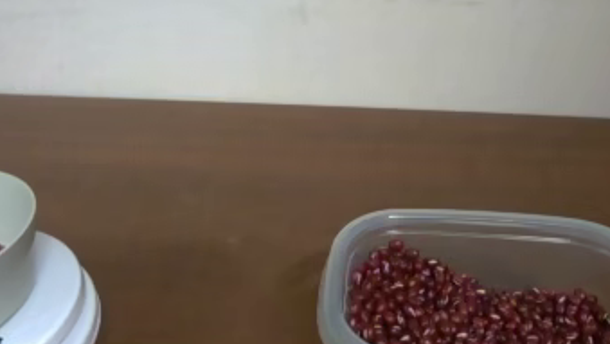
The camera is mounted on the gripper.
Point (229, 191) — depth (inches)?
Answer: around 19.0 in
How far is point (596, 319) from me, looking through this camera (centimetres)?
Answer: around 29.0 cm
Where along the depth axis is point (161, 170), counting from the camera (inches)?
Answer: around 20.2 in
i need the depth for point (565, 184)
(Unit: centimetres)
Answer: around 48.2 cm
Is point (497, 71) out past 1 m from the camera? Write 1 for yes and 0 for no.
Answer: 0
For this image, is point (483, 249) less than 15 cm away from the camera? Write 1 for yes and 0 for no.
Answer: 0
